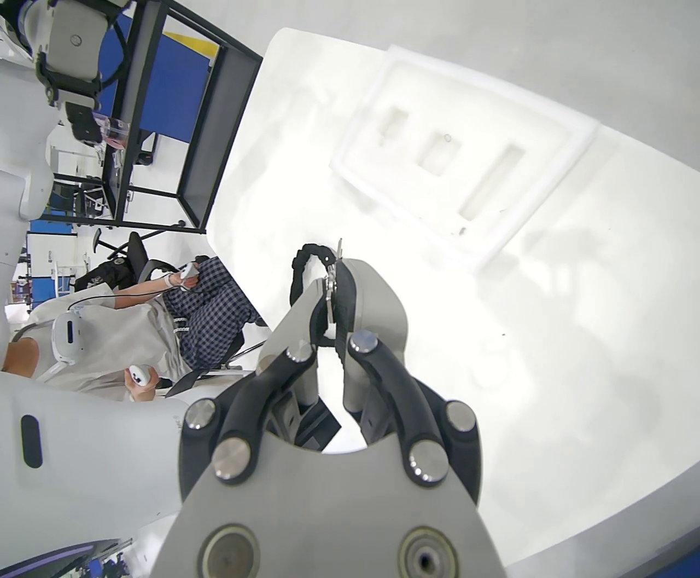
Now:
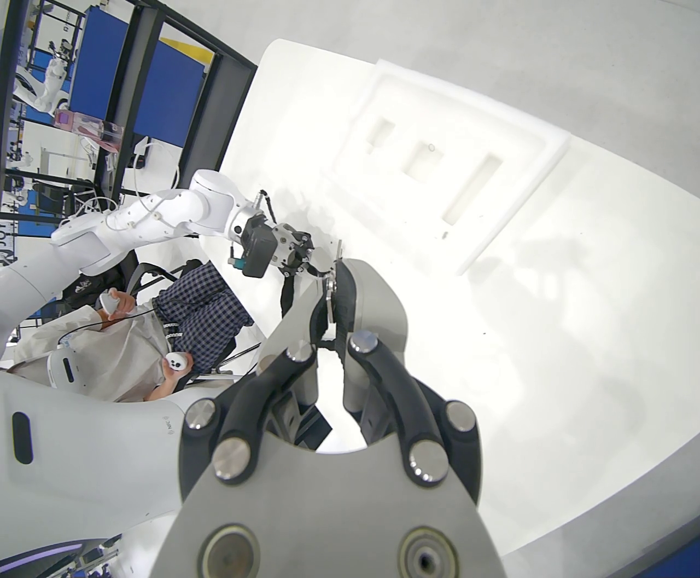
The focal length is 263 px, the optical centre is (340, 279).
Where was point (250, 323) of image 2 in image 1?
[259, 319]
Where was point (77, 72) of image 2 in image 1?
hidden
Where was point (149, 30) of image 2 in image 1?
[152, 24]
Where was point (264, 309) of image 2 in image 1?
[273, 304]
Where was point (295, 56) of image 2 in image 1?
[301, 45]
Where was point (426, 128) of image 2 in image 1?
[442, 117]
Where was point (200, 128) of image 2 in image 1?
[206, 122]
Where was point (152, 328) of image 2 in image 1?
[163, 321]
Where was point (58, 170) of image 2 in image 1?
[68, 168]
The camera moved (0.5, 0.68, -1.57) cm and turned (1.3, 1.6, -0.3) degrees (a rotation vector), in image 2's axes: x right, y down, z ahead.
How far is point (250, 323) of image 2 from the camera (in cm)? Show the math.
Same point in image 1: (259, 319)
Lens distortion: small
With the camera's turn undone = (259, 319) rotated by (-1.3, -1.6, 0.3) degrees = (250, 325)
Shift in y = 325 − 323 = 2 px, too small to triangulate
Depth by eye ≈ 100.8 cm
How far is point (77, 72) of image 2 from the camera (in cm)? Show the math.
Same point in image 1: hidden, so can't triangulate
Depth by eye ≈ 97.8 cm
